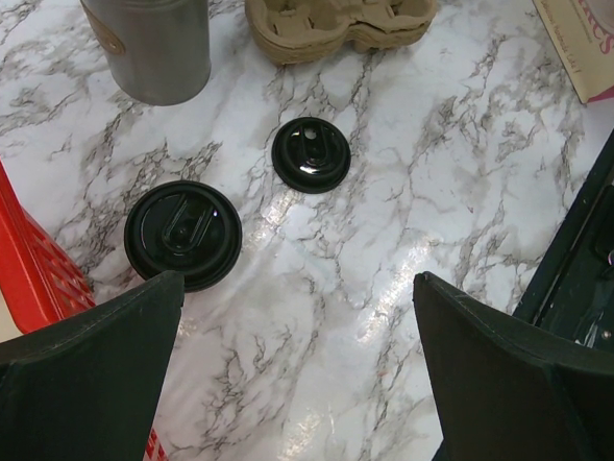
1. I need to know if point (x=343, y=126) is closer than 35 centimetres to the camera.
No.
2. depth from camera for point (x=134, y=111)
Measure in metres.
0.433 metres.
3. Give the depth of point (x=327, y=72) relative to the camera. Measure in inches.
19.5 inches.
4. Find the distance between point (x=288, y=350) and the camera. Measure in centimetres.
40.5 centimetres.
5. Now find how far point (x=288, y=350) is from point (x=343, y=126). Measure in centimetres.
26.0 centimetres.
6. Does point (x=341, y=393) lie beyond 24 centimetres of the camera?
Yes.
